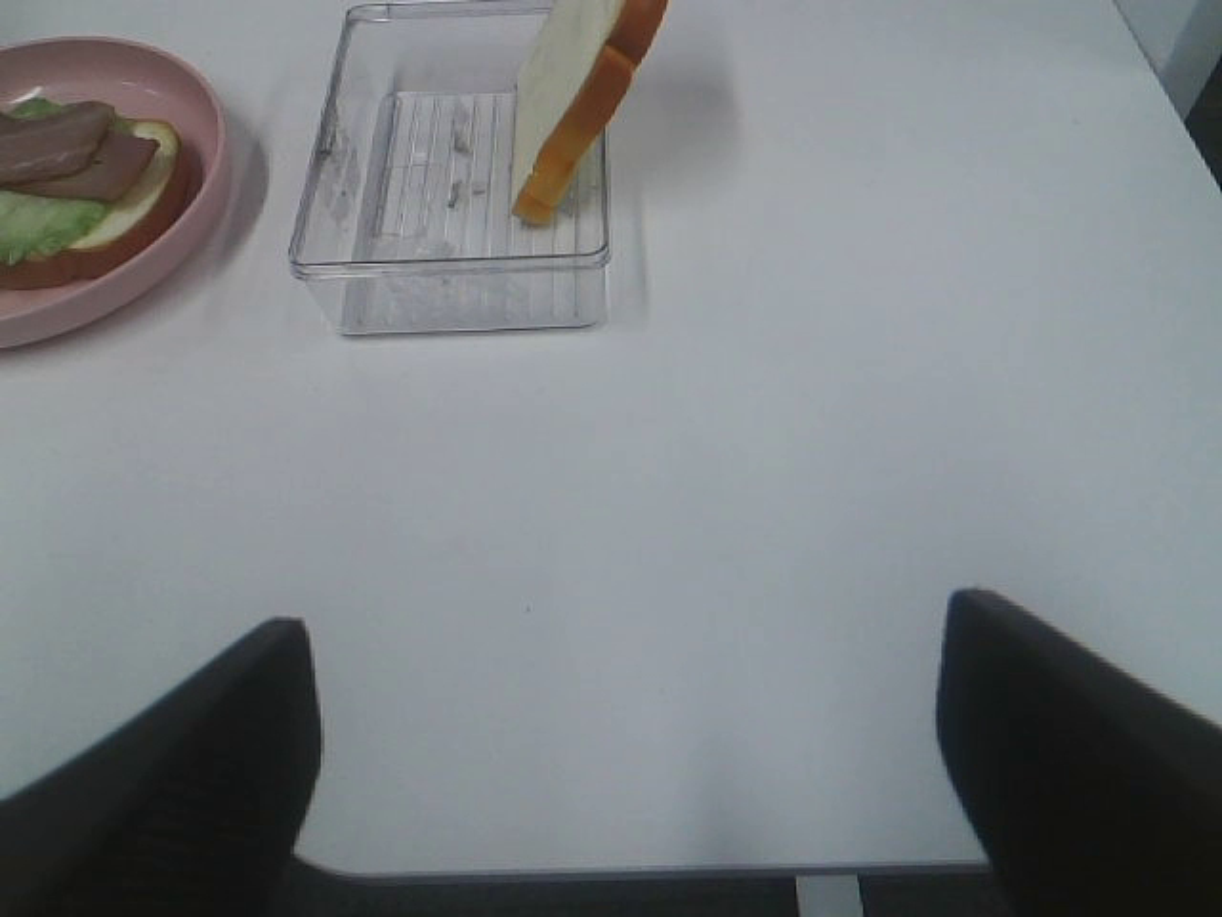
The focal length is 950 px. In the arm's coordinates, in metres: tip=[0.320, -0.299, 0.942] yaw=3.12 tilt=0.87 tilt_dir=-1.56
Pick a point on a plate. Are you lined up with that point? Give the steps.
Plate: pixel (115, 287)
Spot straight below the gripper: (616, 844)
Gap right in the picture ≈ -0.218 m
Gap up in the picture ≈ 0.228 m
Picture right, in the arm's axes = (cos(yaw), sin(yaw)) = (cos(3.12), sin(3.12)) = (-1.000, 0.022)
Picture up, in the arm's axes = (-sin(yaw), cos(yaw)) = (-0.022, -1.000)
Move = gap right · picture right + gap up · picture up = -0.218 · (-1.000, 0.022) + 0.228 · (-0.022, -1.000) = (0.213, -0.233) m
Goal = tip + move = (0.320, -0.299) + (0.213, -0.233) = (0.533, -0.532) m
Distance to move = √(0.213² + (-0.233)²) = 0.316 m
Lined up (within 0.02 m)? 0.316 ≥ 0.02, so no
